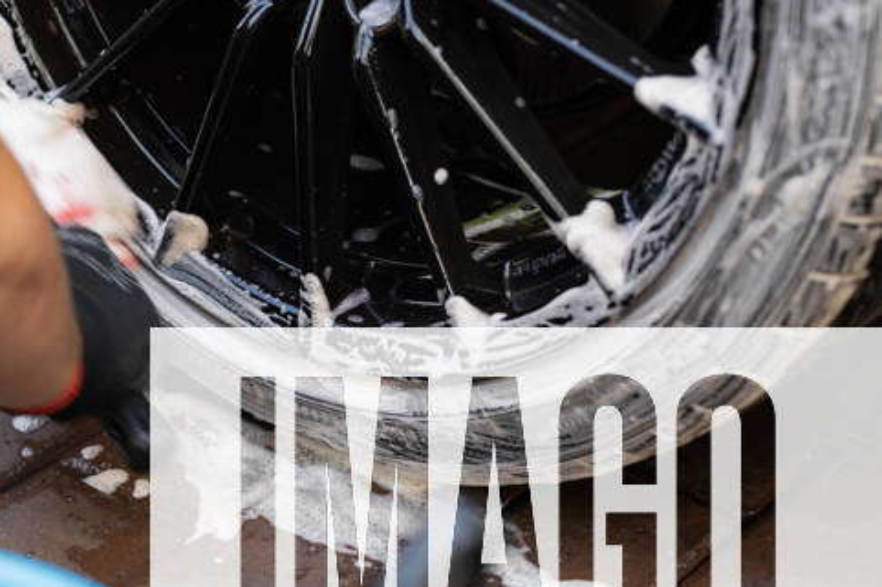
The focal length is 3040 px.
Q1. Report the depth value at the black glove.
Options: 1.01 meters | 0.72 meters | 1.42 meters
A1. 1.42 meters

